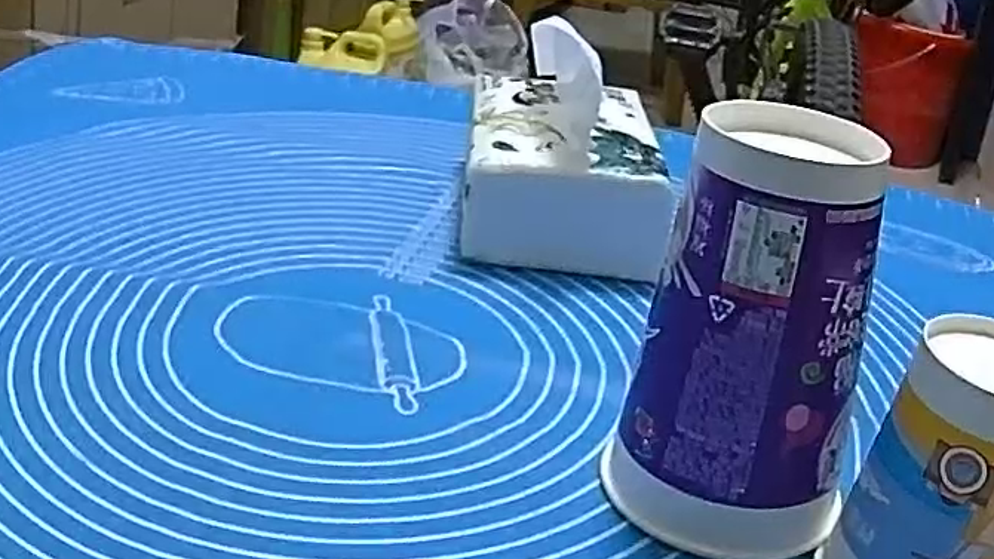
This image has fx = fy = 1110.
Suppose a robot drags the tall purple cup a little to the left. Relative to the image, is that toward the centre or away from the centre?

toward the centre

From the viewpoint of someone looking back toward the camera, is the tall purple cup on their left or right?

left

